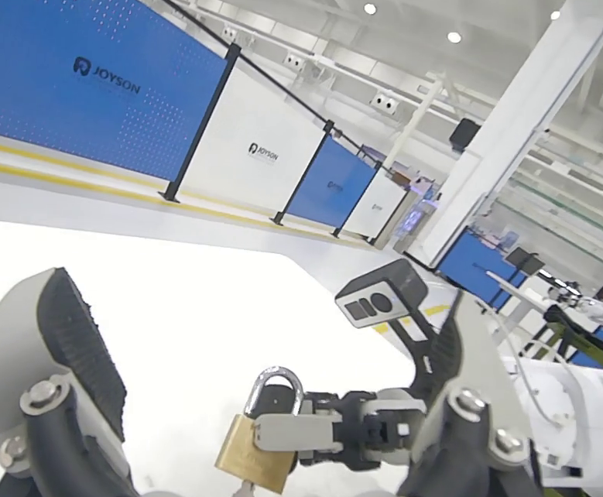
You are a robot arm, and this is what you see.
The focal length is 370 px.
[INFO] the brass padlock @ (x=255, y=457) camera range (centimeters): 21.1
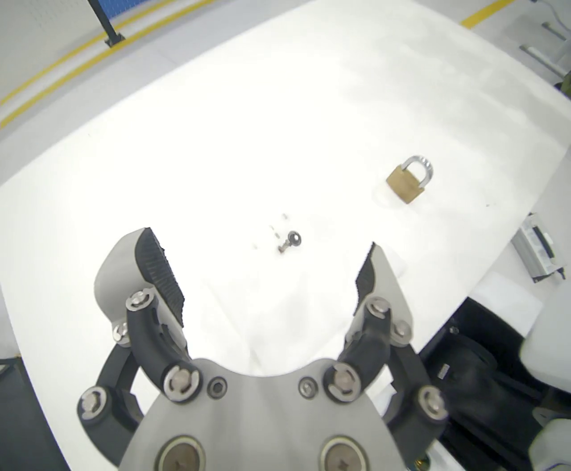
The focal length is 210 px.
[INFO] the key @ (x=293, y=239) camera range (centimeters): 27.2
